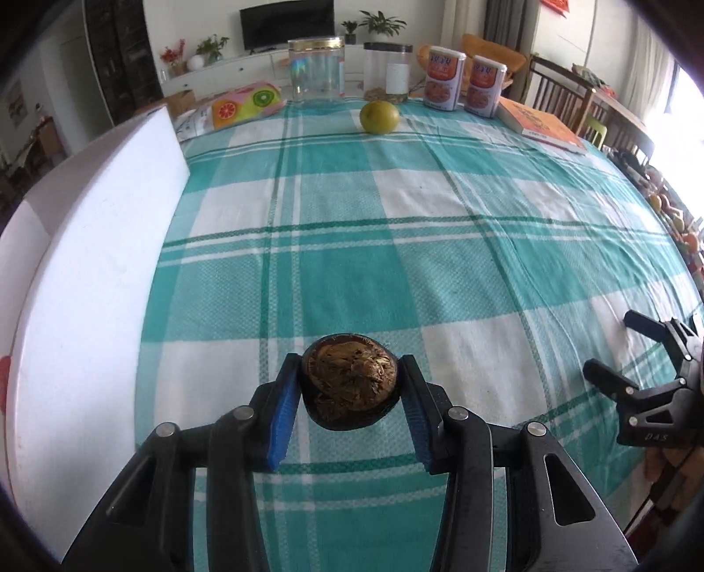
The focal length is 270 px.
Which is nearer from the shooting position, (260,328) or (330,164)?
(260,328)

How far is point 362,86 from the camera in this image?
0.388m

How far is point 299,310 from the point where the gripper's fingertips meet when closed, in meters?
0.056

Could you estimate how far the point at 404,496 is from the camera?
0.366ft

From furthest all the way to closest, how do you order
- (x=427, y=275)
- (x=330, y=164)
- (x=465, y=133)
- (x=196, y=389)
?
(x=465, y=133), (x=330, y=164), (x=427, y=275), (x=196, y=389)

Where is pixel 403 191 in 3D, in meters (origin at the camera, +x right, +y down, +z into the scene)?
(0.051, -0.093, 0.239)

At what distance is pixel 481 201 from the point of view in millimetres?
237

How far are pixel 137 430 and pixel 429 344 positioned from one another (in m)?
0.202

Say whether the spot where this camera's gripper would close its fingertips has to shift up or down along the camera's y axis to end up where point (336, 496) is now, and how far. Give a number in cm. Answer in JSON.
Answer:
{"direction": "down", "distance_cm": 7.2}

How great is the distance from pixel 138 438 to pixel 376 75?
54.6 cm

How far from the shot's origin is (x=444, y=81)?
1.083ft

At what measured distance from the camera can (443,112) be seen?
374 mm

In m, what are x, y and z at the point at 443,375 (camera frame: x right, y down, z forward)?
(0.056, 0.050, 0.148)

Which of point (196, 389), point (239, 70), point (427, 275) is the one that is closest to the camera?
point (196, 389)

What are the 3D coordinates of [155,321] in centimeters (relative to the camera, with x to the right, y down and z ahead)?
(-14.5, 2.3, 16.5)

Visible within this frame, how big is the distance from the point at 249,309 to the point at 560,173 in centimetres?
45.2

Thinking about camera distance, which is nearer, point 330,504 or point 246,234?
point 330,504

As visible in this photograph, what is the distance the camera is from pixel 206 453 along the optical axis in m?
0.060

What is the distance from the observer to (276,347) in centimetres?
15.8

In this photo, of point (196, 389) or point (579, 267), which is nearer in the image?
point (196, 389)

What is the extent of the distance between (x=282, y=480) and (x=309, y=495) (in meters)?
0.017

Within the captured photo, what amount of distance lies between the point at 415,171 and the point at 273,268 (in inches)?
7.02

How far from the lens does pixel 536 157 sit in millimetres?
312

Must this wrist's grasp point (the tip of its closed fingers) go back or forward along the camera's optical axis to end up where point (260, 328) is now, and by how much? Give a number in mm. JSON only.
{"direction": "forward", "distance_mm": 34}

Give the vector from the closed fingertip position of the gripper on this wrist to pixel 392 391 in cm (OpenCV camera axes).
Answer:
(1.7, 0.4, -3.1)

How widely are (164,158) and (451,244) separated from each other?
282 millimetres

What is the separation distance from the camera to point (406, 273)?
0.617ft
